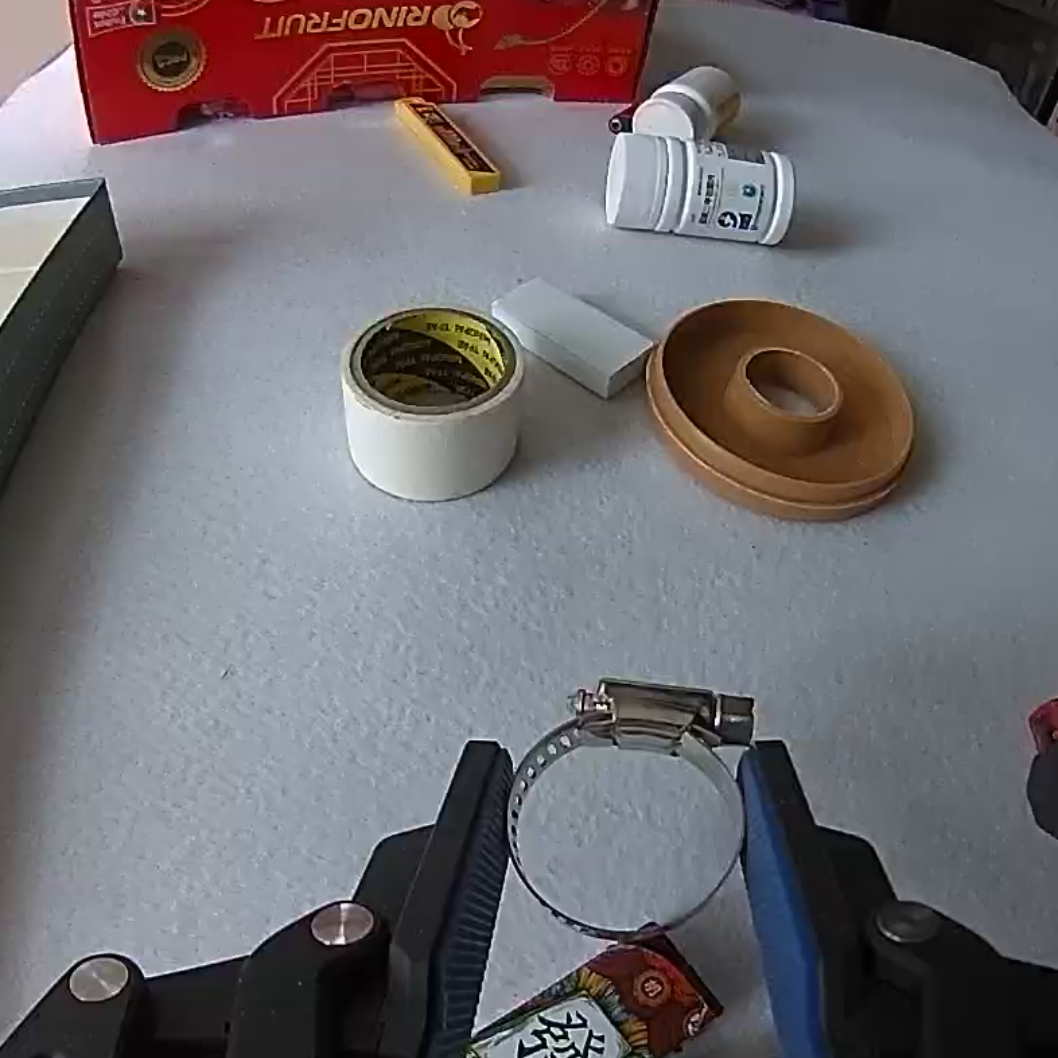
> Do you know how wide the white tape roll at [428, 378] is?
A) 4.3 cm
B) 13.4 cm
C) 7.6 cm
A)
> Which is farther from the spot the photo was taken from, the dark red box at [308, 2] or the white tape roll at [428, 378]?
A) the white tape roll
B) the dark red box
B)
